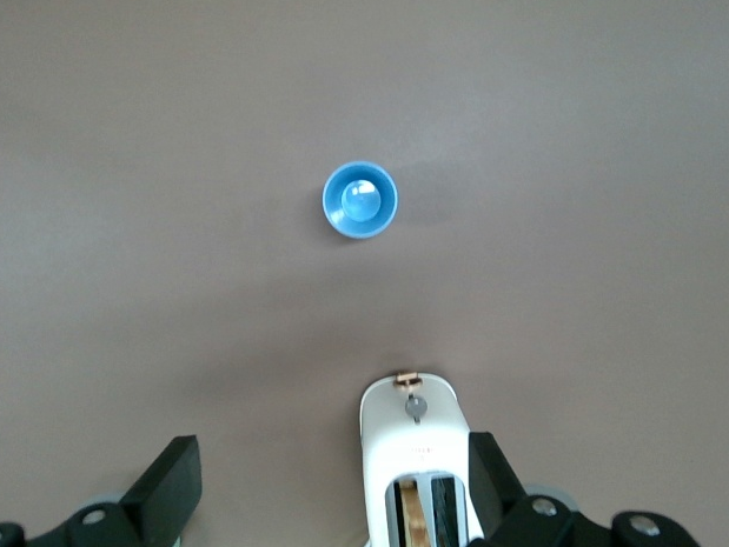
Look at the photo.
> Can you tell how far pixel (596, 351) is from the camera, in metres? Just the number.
0.637
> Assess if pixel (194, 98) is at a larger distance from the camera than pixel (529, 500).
Yes
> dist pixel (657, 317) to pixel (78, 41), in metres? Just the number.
0.852
